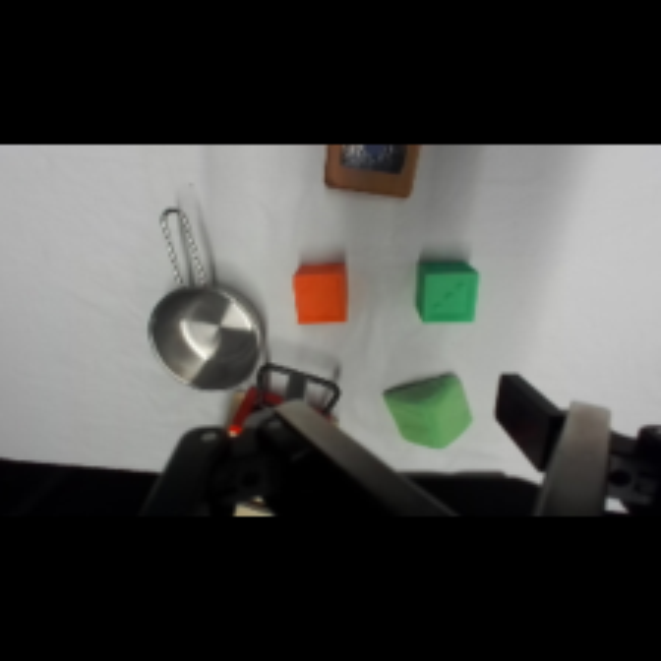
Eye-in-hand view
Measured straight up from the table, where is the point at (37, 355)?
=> 0.0 cm
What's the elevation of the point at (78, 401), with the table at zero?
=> 0.0 cm
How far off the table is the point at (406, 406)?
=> 2.9 cm
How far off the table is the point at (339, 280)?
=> 4.8 cm
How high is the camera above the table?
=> 42.7 cm
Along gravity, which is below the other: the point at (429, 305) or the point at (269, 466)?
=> the point at (429, 305)
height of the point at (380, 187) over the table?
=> 2.9 cm
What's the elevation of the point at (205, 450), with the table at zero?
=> 35.2 cm
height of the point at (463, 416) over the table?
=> 2.1 cm
